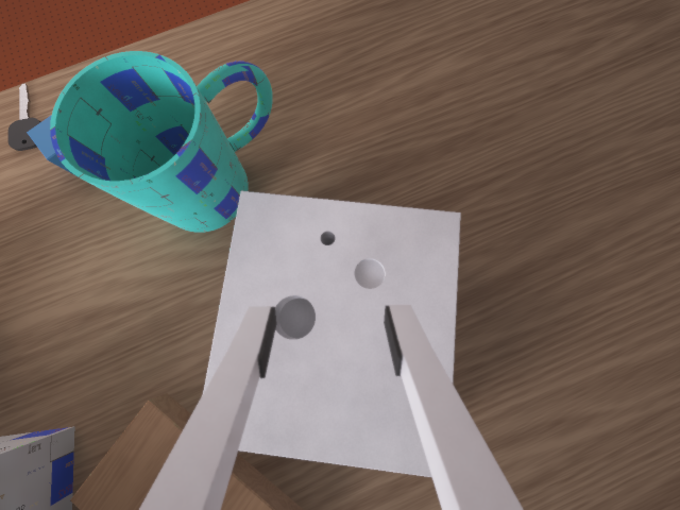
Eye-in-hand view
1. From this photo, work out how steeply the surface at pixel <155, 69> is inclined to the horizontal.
Roughly 89°
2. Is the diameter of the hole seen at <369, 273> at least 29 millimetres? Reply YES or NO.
NO
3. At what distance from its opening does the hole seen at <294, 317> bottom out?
Roughly 18 millimetres
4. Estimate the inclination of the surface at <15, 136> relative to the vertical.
Roughly 90°
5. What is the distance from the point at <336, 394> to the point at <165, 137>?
Roughly 207 millimetres
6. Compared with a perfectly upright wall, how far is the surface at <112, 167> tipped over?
Roughly 2°
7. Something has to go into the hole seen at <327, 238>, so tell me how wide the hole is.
Roughly 8 millimetres
